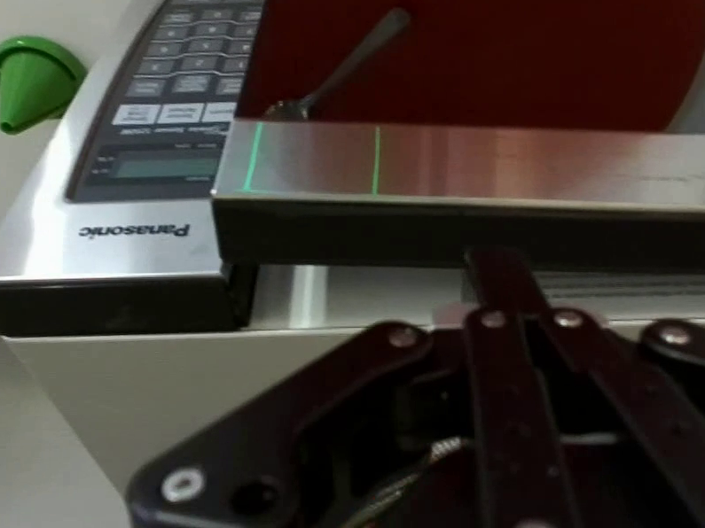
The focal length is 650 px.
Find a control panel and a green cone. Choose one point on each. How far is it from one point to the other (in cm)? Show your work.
Control panel: at (184, 58), depth: about 32.5 cm
Green cone: at (34, 85), depth: about 47.6 cm
Gap in the image plane: about 15.6 cm
Depth gap = 47.6 - 32.5 = 15.1 cm
Distance = sqrt(gap in the image plane^2 + depth gap^2) = sqrt(15.6^2 + 15.1^2) = 21.7 cm
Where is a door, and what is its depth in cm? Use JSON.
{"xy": [579, 166], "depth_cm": 21.5}
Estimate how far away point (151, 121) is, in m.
0.286
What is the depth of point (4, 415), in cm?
71.1
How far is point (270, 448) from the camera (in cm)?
9.2
